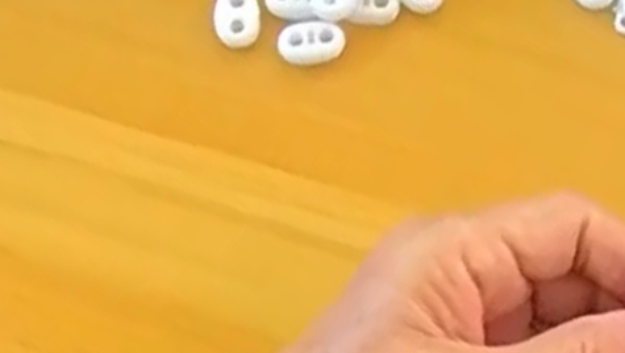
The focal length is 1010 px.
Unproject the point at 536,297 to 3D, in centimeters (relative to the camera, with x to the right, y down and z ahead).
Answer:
(6.0, 3.2, 26.8)

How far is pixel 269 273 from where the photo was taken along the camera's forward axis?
327 mm

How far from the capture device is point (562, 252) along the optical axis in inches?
9.95

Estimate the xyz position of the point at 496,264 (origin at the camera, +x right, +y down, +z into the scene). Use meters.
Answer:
(0.046, 0.022, 0.249)

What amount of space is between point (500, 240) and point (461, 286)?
0.050ft

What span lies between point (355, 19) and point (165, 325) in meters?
0.12

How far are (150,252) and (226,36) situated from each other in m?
0.08

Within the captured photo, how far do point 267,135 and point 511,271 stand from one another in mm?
119

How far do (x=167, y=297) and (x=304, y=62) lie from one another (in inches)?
3.58

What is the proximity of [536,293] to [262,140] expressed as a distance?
116 millimetres

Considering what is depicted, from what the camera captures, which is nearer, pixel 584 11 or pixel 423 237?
pixel 423 237

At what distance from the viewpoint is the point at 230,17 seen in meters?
0.35

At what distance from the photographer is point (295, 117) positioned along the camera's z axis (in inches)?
13.63

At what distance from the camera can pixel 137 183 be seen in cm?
32.6

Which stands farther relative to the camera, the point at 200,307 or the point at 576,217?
the point at 200,307

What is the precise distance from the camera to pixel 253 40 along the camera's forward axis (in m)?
0.35

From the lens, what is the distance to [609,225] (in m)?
0.25

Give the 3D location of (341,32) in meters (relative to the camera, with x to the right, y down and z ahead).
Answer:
(0.010, -0.050, 0.347)

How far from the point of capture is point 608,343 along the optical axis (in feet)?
0.79

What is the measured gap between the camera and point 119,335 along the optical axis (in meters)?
0.32
